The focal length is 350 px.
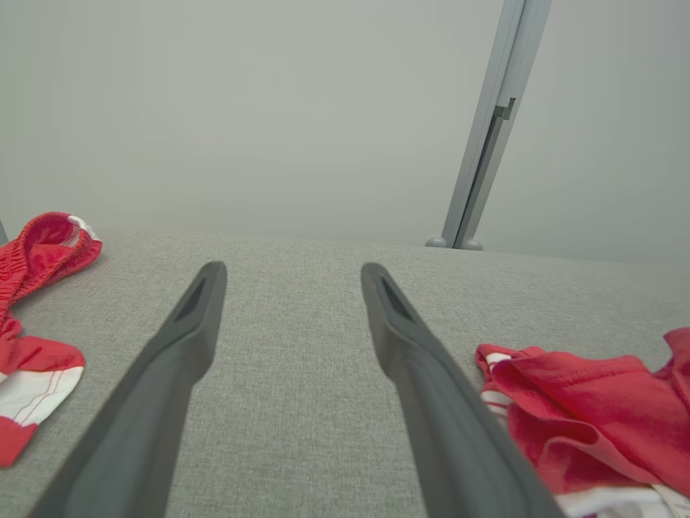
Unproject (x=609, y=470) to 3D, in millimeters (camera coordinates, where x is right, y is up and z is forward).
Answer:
(119, -95, 168)

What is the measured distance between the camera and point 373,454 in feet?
0.608

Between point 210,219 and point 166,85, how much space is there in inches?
9.92

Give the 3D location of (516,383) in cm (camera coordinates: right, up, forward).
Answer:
(9.1, -6.6, 19.8)

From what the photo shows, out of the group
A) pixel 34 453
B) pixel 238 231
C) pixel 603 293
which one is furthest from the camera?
pixel 238 231

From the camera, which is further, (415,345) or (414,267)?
(414,267)

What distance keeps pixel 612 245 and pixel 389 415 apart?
0.730 m

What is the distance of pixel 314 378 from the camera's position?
220 millimetres

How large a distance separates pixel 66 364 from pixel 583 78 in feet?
2.462

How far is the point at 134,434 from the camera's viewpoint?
0.057 metres

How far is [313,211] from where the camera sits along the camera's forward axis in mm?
678

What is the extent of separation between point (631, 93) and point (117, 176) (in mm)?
904

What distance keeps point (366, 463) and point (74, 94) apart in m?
0.724

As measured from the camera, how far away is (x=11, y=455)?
15.1 centimetres

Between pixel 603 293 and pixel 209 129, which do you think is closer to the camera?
pixel 603 293

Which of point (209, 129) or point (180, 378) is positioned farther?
point (209, 129)

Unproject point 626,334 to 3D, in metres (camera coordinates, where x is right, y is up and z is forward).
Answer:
(0.221, -0.060, 0.296)

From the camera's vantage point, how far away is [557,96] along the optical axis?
58.8cm

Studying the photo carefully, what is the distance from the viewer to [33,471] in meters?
0.152

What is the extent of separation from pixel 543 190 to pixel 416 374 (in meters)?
0.705

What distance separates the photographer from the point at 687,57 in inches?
22.01

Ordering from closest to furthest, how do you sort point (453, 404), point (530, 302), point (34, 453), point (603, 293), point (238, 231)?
point (453, 404), point (34, 453), point (530, 302), point (603, 293), point (238, 231)

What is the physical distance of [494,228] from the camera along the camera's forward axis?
0.710m
